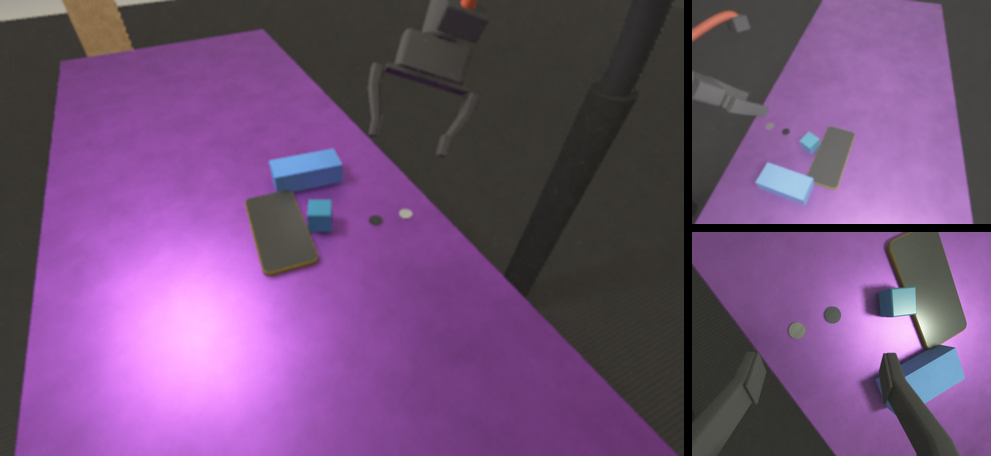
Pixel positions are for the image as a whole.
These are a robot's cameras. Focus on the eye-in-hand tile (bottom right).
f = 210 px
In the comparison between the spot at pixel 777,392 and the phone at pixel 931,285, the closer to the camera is the phone at pixel 931,285.
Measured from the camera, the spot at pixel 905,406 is 0.122 m away.
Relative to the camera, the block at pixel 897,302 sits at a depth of 0.244 m.
